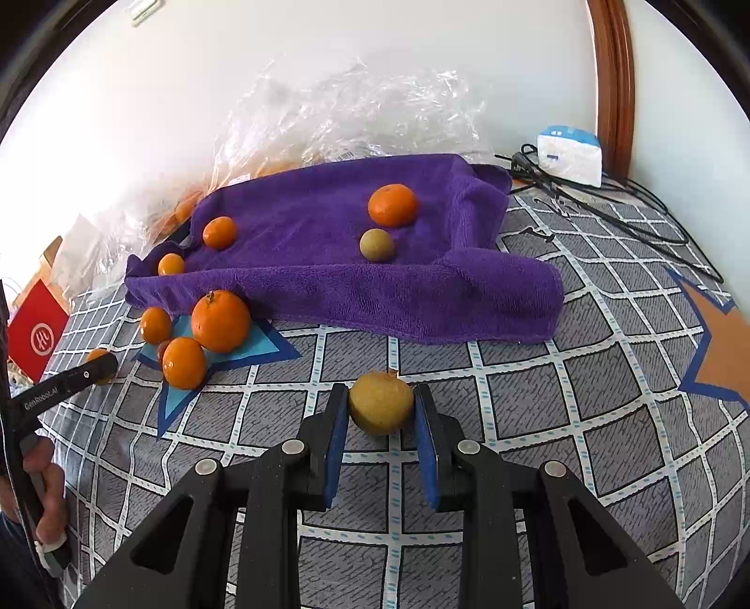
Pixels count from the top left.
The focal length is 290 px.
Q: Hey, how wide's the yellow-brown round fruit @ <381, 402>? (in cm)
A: 2.4 centimetres.
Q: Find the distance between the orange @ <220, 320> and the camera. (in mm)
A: 157 millimetres.
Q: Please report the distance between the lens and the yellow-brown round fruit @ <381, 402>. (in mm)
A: 102 millimetres.
